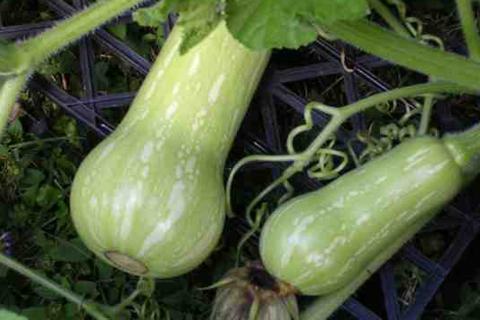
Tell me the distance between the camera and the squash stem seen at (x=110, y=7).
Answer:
0.748 m
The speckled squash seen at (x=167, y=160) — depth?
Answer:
0.775 m
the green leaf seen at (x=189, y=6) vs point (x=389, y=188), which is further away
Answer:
point (x=389, y=188)
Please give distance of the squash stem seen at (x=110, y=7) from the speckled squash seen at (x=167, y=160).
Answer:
0.116 m
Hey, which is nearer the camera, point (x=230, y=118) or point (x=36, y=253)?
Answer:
point (x=230, y=118)
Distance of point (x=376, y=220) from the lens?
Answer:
0.754 m
